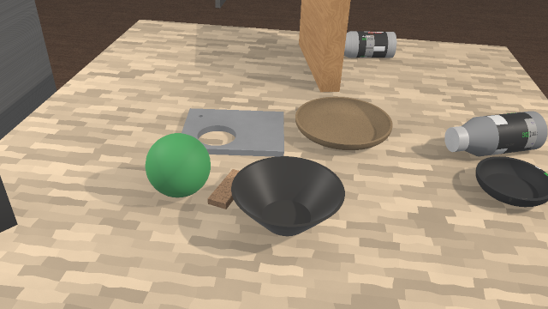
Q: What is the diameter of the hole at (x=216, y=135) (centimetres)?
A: Approximately 4.8 cm.
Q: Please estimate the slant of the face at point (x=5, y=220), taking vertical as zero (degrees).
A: Approximately 0°.
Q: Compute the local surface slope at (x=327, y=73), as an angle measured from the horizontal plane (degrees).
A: Approximately 90°.
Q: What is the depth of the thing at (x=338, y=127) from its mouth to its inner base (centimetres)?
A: Approximately 1.6 cm.
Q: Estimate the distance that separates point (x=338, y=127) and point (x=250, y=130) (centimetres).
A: Approximately 11.9 cm.
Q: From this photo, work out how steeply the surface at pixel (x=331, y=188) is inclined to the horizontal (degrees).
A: Approximately 53°.
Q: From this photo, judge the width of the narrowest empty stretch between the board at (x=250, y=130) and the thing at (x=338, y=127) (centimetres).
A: Approximately 1.6 cm.
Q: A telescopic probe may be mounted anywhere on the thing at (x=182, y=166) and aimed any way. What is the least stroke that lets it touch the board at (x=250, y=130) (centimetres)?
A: Approximately 4.3 cm.
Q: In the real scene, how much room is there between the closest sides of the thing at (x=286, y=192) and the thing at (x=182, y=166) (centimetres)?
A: Approximately 3.3 cm.
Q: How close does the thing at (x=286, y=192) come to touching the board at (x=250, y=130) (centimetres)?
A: Approximately 6.8 cm.
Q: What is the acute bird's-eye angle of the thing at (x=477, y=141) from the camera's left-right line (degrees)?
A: Approximately 14°.
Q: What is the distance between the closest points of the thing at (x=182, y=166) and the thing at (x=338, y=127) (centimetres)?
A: Approximately 13.8 cm.
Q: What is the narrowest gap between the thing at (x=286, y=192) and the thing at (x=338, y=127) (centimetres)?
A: Approximately 8.0 cm.
